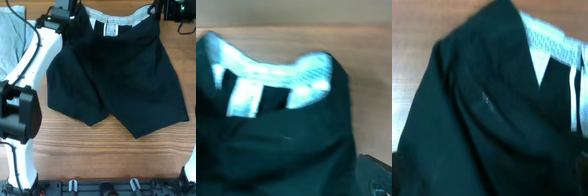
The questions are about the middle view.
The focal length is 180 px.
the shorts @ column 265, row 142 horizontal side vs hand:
left
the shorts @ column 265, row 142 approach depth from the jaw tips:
175 millimetres
